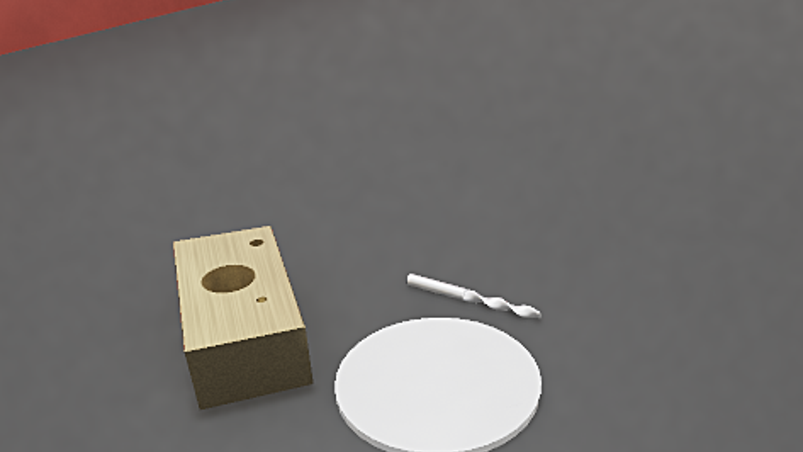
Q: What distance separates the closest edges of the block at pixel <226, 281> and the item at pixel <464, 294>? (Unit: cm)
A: about 6.5 centimetres
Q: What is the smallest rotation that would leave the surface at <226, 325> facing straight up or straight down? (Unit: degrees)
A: about 0 degrees
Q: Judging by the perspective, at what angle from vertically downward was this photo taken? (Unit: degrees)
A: about 62 degrees
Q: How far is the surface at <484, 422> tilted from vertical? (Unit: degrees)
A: about 90 degrees
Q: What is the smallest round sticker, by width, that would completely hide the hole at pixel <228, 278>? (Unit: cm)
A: about 2.5 centimetres
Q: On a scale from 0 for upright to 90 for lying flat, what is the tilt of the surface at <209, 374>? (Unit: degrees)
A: about 0 degrees
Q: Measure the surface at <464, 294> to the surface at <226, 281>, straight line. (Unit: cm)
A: about 12.3 centimetres
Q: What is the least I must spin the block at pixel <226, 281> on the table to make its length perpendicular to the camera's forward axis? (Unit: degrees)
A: about 73 degrees
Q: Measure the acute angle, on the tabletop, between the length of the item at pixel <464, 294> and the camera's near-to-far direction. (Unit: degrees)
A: about 59 degrees
